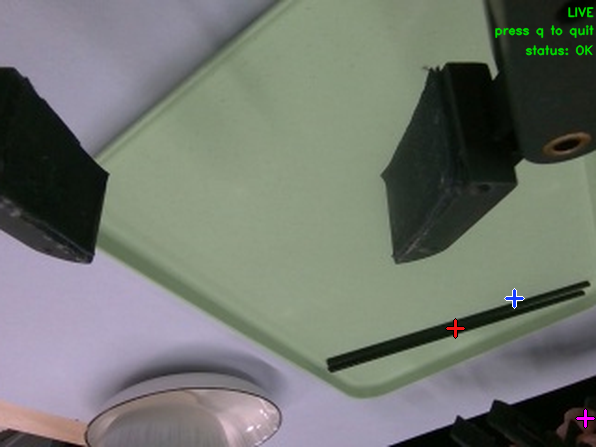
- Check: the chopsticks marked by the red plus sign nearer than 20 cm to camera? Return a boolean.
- false
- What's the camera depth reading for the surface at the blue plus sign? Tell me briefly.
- Maybe 37.0 cm.
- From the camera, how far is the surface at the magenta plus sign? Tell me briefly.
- 39.9 cm from the camera.
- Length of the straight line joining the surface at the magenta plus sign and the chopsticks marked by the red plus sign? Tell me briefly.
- 15.4 cm or so.
